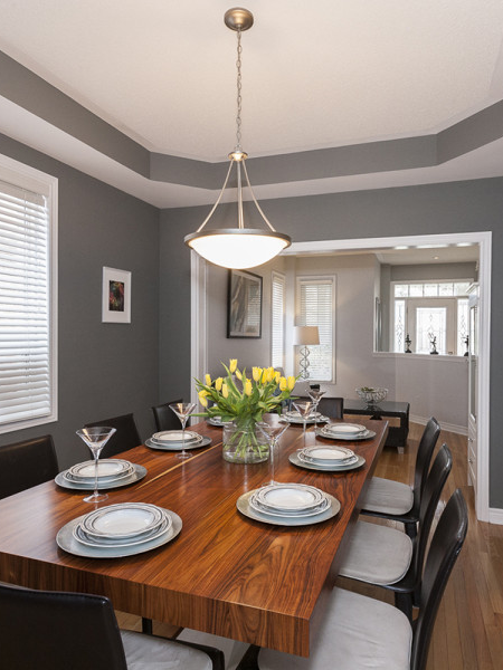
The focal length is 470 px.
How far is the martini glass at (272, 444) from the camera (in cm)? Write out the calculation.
Edge pixels: (274, 427), (269, 484)
Real size ~ 23.7 cm
Size in pixels = sqrt((274 - 269)**2 + (484 - 427)**2) = 57 px
Distance = focal length * real size / size in pixels = 470 * 23.7 / 57 = 195.4 cm
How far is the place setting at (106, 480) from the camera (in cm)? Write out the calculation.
Edge pixels: (54, 477), (146, 471)
Real size ~ 33.4 cm
Size in pixels = sqrt((146 - 54)**2 + (477 - 471)**2) = 92 px
Distance = focal length * real size / size in pixels = 470 * 33.4 / 92 = 170.6 cm
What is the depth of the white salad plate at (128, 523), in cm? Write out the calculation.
Edge pixels: (80, 525), (165, 516)
Real size ~ 23.1 cm
Size in pixels = sqrt((165 - 80)**2 + (525 - 516)**2) = 85 px
Distance = focal length * real size / size in pixels = 470 * 23.1 / 85 = 127.7 cm
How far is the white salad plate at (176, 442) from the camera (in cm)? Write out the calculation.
Edge pixels: (144, 442), (211, 440)
Real size ~ 31.7 cm
Size in pixels = sqrt((211 - 144)**2 + (442 - 440)**2) = 67 px
Distance = focal length * real size / size in pixels = 470 * 31.7 / 67 = 222.4 cm
